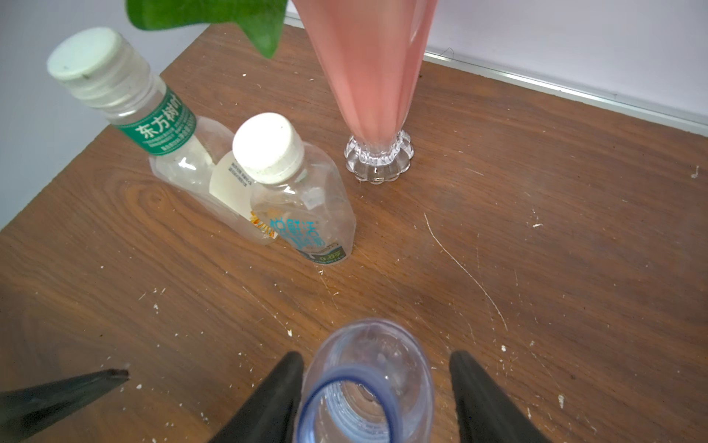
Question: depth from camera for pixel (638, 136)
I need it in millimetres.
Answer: About 337 mm

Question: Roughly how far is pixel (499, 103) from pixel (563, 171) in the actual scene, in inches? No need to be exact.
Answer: About 5 in

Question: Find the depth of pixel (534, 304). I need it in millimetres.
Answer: About 263 mm

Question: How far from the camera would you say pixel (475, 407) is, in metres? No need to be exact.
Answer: About 0.07 m

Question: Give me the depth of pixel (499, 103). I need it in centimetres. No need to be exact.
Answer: About 38 cm

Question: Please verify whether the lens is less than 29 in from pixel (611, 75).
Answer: Yes

